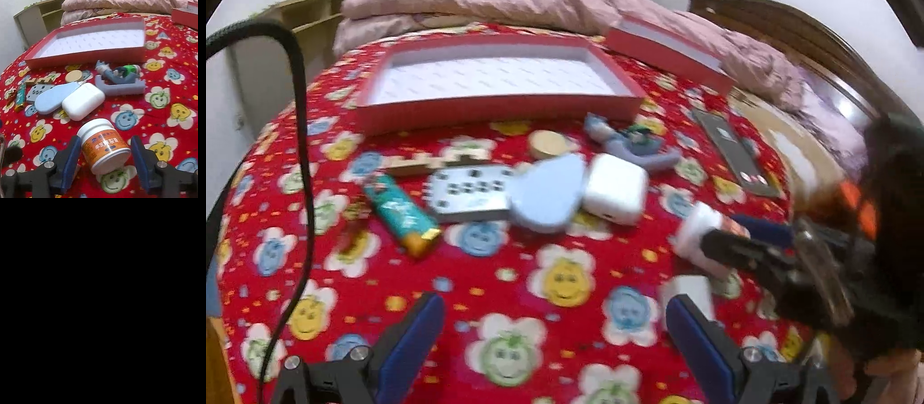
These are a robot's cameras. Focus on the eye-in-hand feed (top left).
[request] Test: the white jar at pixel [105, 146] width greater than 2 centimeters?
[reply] yes
